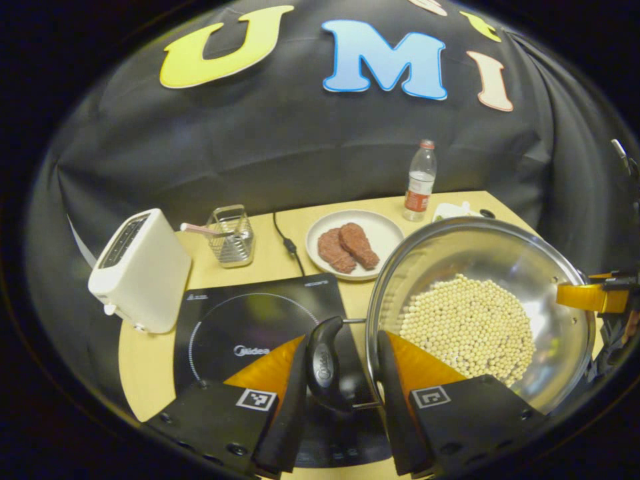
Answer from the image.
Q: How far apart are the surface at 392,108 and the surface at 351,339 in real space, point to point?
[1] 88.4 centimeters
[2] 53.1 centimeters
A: [2]
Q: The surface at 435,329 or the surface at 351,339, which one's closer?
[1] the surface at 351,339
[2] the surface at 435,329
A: [2]
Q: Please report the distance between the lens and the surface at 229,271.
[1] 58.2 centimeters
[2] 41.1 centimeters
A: [2]
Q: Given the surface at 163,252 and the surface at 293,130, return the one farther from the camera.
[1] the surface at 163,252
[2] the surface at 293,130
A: [2]
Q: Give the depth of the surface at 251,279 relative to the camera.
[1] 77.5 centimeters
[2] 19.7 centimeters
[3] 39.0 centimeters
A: [3]
